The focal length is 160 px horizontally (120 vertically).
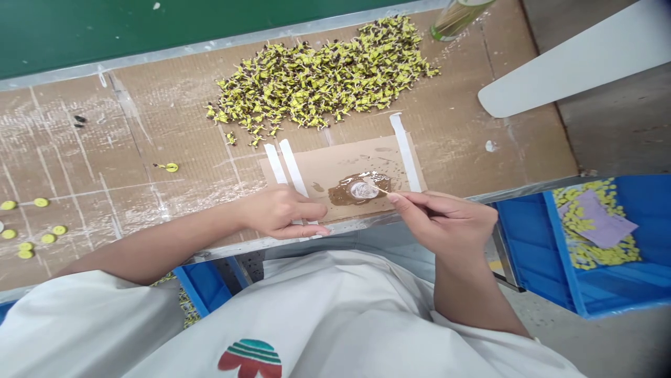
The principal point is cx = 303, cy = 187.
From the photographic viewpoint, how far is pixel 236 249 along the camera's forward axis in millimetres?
265

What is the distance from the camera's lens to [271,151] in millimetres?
259

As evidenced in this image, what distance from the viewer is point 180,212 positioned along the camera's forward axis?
262 mm

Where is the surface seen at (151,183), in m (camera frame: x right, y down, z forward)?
(-0.237, -0.008, 0.256)

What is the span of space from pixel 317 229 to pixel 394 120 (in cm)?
24.9

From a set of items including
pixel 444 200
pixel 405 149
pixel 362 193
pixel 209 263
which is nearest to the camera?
pixel 444 200

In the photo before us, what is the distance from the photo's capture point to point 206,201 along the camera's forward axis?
262 mm

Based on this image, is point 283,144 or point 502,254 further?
point 502,254

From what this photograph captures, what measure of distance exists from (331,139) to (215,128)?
18.2 cm

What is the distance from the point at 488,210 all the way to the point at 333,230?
18.0cm

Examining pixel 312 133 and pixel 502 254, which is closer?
pixel 312 133

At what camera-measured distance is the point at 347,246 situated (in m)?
0.387

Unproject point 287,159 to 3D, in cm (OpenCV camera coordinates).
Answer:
(-2.5, -5.8, 25.9)

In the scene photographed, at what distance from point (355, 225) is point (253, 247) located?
6.70 inches

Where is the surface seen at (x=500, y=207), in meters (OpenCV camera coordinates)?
(0.609, 0.081, 0.504)

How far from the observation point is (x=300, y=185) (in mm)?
259

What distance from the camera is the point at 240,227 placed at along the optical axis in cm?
21.8

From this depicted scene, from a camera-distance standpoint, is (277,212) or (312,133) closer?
(277,212)

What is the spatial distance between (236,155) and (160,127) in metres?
0.126

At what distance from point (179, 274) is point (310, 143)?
470 millimetres

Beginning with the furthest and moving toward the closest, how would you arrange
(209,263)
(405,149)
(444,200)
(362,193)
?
(209,263) > (405,149) > (362,193) > (444,200)

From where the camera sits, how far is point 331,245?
15.36 inches

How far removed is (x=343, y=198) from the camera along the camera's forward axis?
0.845 ft
